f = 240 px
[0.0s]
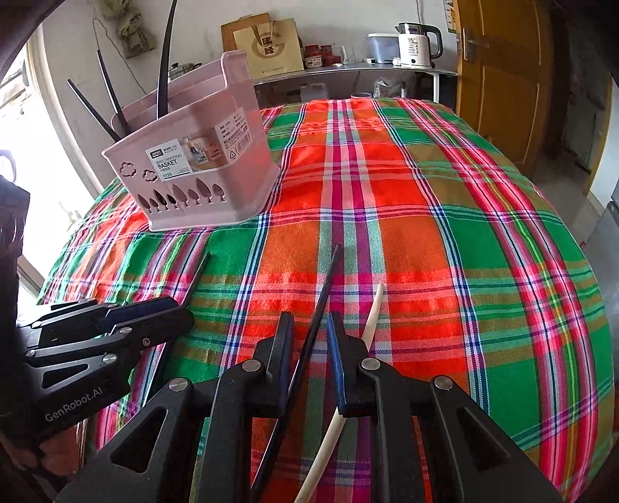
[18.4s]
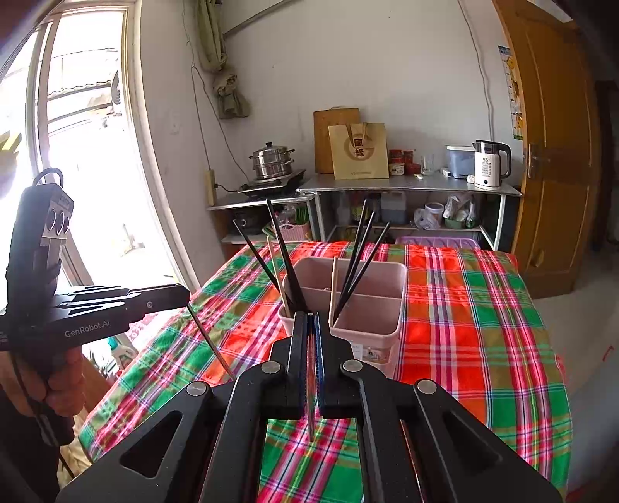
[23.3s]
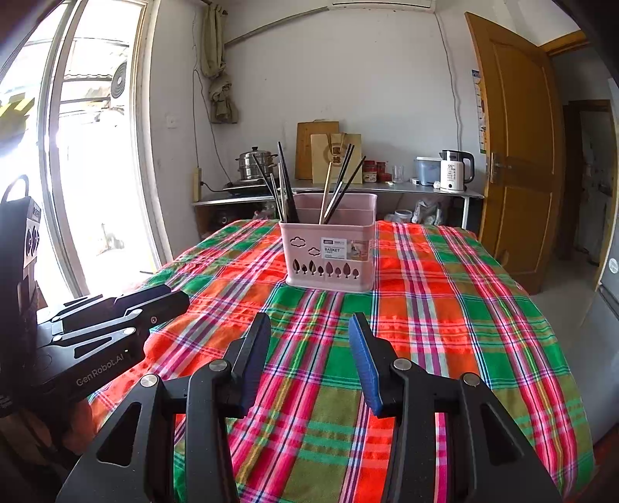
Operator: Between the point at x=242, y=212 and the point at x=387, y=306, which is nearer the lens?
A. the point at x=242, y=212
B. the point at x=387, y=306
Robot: B. the point at x=387, y=306
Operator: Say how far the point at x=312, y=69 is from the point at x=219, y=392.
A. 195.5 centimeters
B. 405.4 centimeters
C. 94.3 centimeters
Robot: A. 195.5 centimeters
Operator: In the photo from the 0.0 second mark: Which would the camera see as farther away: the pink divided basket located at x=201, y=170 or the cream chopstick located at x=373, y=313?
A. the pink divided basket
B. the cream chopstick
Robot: A. the pink divided basket
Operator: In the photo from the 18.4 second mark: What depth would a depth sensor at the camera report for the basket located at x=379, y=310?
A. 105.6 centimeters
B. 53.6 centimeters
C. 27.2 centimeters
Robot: C. 27.2 centimeters
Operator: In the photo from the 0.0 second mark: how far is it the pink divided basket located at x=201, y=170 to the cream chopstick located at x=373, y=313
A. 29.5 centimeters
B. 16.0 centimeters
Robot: B. 16.0 centimeters
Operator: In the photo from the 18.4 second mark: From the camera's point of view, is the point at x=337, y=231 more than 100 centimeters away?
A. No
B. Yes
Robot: B. Yes
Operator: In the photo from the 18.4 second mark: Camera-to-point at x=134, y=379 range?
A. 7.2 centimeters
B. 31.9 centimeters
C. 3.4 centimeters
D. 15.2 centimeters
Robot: B. 31.9 centimeters
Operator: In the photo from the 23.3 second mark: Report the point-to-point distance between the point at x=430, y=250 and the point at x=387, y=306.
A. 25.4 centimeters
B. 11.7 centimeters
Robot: A. 25.4 centimeters
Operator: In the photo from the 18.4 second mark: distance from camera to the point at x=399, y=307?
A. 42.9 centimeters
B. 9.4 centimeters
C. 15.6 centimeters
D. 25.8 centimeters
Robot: D. 25.8 centimeters
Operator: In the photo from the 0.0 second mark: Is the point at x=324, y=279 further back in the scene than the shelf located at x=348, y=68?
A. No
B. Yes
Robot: A. No
